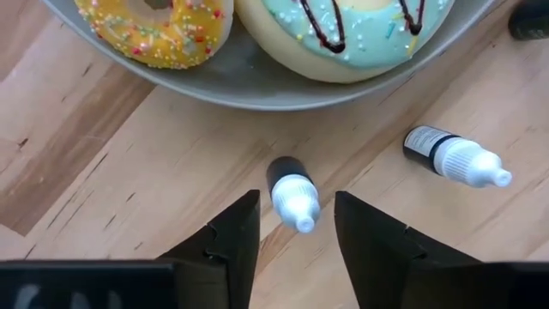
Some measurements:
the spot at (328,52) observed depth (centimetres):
9
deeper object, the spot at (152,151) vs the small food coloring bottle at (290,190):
spot at (152,151)
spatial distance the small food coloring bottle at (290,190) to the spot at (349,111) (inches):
2
